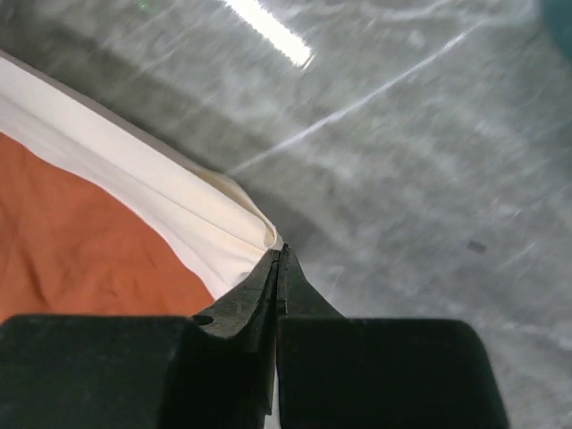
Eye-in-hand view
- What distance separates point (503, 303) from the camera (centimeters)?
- It's about 21.0 cm away.
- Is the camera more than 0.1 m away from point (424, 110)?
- yes
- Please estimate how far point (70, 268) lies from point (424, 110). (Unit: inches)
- Close to 9.6 in.
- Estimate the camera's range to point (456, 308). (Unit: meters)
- It's 0.214 m away.
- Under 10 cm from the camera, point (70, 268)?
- no
